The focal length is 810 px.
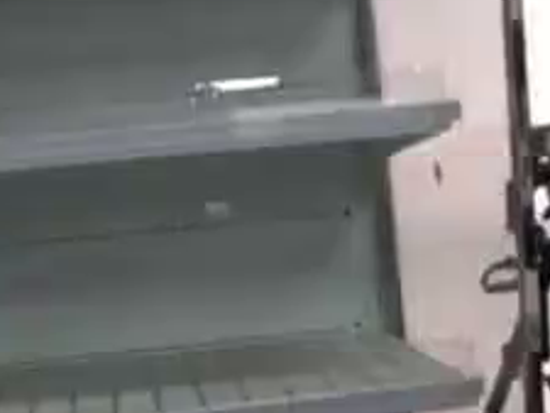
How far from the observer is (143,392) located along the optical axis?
1120mm

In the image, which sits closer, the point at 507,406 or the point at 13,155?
the point at 13,155

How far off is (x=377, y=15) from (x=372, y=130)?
0.486 metres

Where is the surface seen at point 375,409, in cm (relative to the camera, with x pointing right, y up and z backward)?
(12.7, -26.4, -105.8)

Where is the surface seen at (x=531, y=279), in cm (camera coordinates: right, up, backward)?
(30.1, -8.9, -100.3)

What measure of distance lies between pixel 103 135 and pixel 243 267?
1.503 feet

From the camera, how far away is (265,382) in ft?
3.749

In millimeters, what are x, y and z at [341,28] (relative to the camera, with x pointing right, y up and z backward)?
(110, 313, -1480)

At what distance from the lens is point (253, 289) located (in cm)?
139.3

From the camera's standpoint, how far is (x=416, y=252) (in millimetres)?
1458

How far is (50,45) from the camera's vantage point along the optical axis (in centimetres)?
136.3

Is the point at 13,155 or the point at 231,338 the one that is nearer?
the point at 13,155

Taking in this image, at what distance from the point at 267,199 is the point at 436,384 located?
0.465 m

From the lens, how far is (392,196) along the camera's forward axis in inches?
57.06

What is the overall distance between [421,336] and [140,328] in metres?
0.490

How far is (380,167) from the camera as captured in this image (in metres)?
1.448

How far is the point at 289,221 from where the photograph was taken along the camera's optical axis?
141.0 centimetres

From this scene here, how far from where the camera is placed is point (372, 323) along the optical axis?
4.715ft

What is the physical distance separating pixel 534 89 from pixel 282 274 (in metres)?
0.707

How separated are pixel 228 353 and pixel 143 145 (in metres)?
0.443
